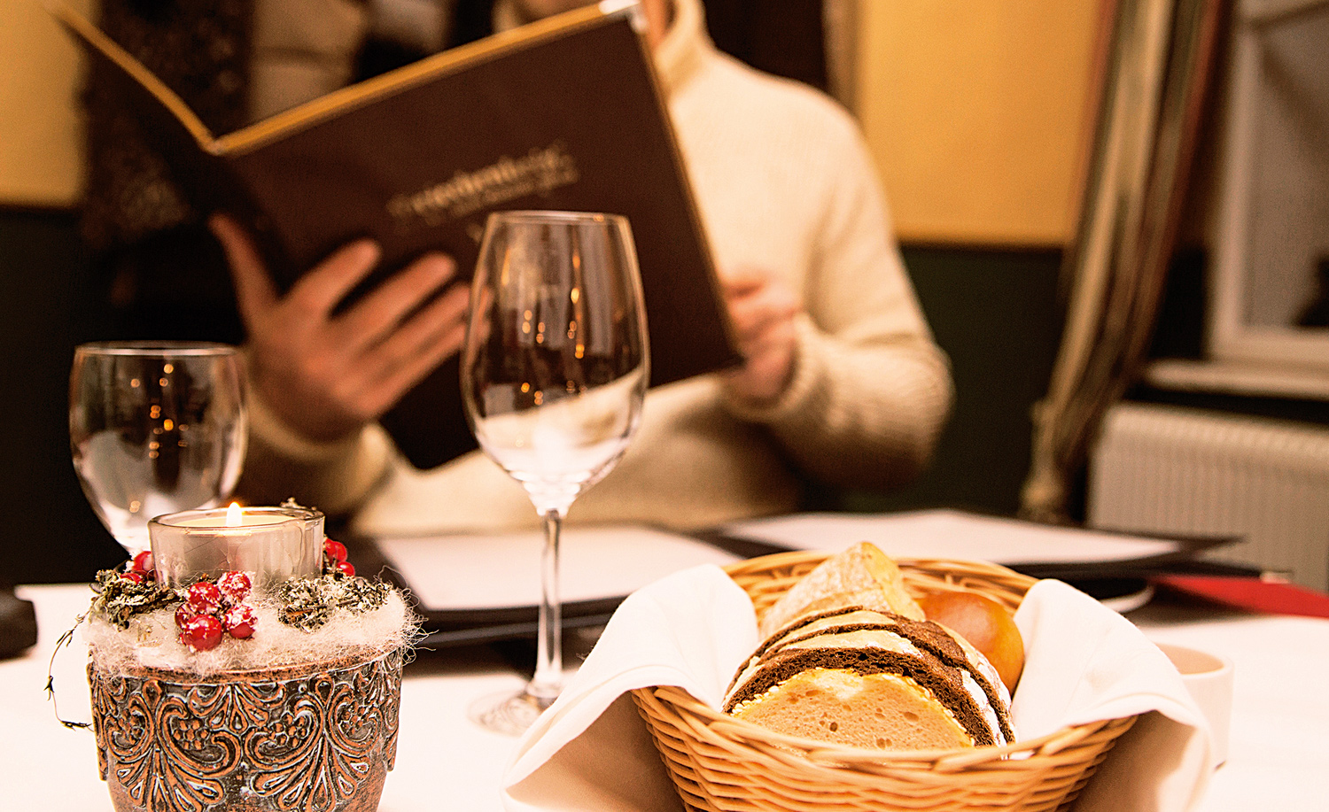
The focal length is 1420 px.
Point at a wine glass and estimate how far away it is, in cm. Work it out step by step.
Location: (553, 387)
Edges: (521, 730), (561, 212)
Span in pixels = √((561 - 521)² + (730 - 212)²) = 520 px
Physical span ≈ 22.8 cm
Distance = focal length · physical span / span in pixels = 1420 · 22.8 / 520 = 62.3 cm
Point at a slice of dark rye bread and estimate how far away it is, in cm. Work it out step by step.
Location: (880, 657)
Edges: (763, 644), (1002, 689)
Span in pixels = √((1002 - 763)² + (689 - 644)²) = 243 px
Physical span ≈ 8.7 cm
Distance = focal length · physical span / span in pixels = 1420 · 8.7 / 243 = 50.8 cm
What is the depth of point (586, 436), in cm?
62.7
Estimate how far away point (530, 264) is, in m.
0.62
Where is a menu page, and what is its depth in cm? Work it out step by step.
Location: (518, 565)
Edges: (396, 570), (734, 554)
Span in pixels = √((734 - 396)² + (570 - 554)²) = 338 px
Physical span ≈ 18.7 cm
Distance = focal length · physical span / span in pixels = 1420 · 18.7 / 338 = 78.6 cm
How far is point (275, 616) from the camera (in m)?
0.48
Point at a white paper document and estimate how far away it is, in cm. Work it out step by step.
Location: (951, 538)
Edges: (727, 527), (1174, 551)
Span in pixels = √((1174 - 727)² + (551 - 527)²) = 448 px
Physical span ≈ 28.4 cm
Distance = focal length · physical span / span in pixels = 1420 · 28.4 / 448 = 90.0 cm
